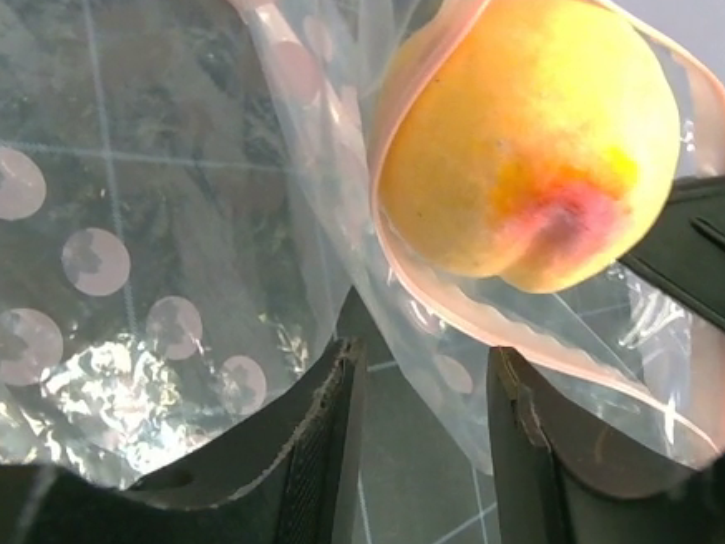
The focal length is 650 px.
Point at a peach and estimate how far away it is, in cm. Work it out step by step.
Position in the image: (531, 163)
Opposite edges: (450, 273), (632, 30)
Span in pixels = √((632 - 450)² + (273 - 30)²) = 304 px
Real span ≈ 7.0 cm
Depth = focal length × real span / span in pixels = 650 × 7.0 / 304 = 15.0 cm
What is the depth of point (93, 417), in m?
0.233
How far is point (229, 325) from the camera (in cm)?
28.7
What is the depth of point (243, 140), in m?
0.311
